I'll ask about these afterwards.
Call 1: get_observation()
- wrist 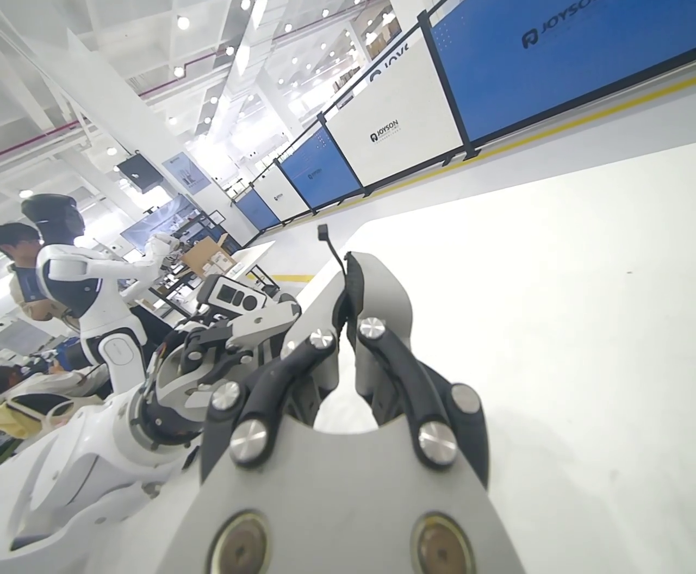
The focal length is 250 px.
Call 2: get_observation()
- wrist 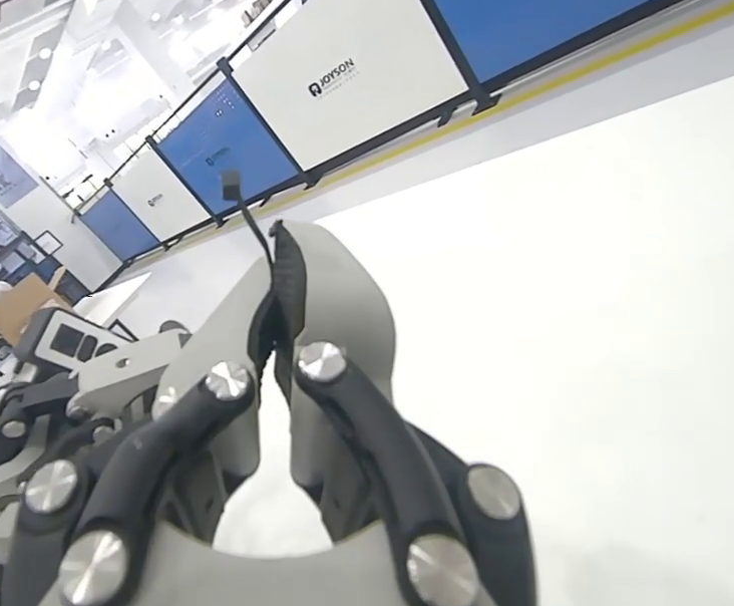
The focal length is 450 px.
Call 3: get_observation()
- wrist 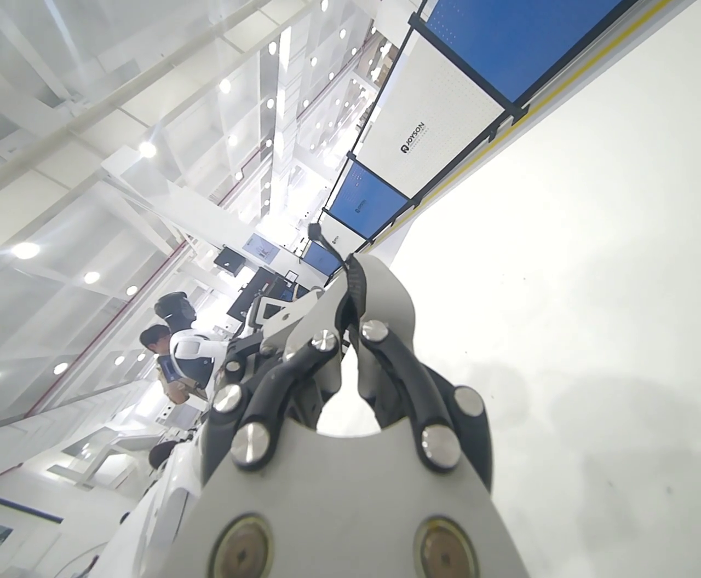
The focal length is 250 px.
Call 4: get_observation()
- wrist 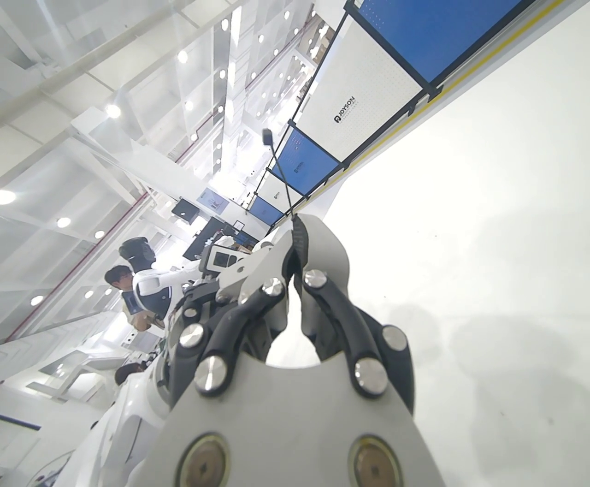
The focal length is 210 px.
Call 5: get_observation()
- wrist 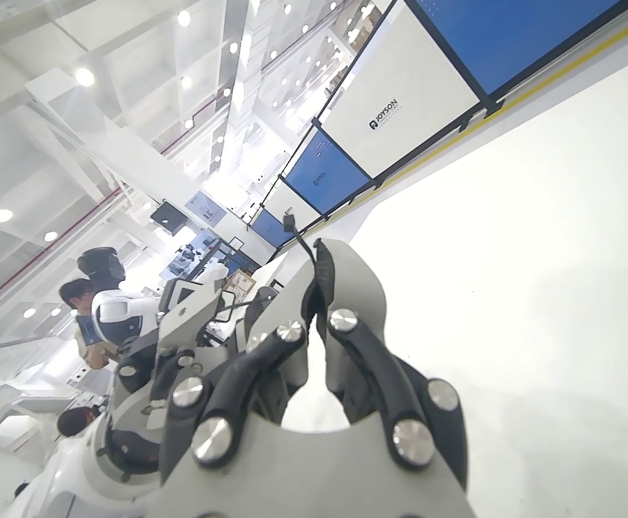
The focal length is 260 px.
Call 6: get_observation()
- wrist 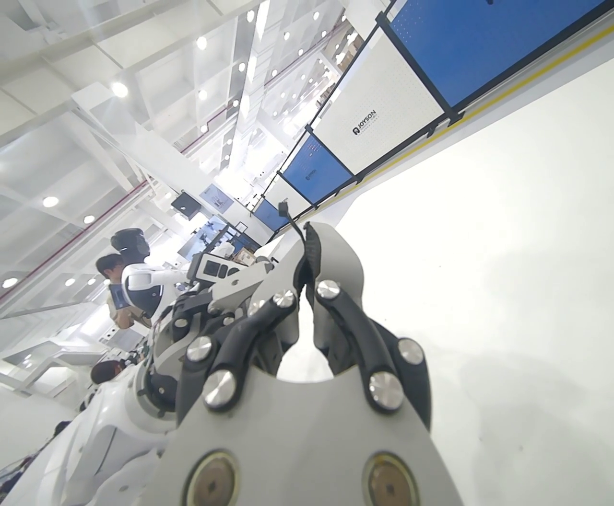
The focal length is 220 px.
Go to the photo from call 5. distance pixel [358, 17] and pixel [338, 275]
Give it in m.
about 7.00 m
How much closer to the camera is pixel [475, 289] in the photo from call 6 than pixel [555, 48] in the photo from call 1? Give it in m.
1.38 m
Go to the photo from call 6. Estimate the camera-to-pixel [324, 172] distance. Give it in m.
about 3.24 m
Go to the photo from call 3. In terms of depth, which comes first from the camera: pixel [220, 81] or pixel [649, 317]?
pixel [649, 317]
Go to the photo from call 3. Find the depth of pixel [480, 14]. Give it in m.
about 1.58 m
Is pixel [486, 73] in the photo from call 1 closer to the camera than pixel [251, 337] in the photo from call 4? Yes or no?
no
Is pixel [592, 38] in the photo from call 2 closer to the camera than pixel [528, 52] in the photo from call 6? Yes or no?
no
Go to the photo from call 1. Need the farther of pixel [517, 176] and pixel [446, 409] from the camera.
pixel [517, 176]
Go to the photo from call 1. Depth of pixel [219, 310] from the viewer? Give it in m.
about 0.26 m
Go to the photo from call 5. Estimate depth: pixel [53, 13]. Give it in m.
about 2.75 m
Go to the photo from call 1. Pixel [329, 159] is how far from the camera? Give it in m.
about 3.16 m
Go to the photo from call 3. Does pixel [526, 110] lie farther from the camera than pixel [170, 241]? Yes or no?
no
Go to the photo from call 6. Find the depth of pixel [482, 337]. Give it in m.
about 0.18 m
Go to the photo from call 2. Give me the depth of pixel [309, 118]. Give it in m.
about 2.78 m
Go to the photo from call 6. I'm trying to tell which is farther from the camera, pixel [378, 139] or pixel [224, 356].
pixel [378, 139]
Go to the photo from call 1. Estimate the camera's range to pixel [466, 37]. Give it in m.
about 1.75 m
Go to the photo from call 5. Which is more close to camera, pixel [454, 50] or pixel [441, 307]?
pixel [441, 307]
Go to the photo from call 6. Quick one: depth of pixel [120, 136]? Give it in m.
about 3.06 m
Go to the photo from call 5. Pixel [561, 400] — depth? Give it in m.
about 0.14 m
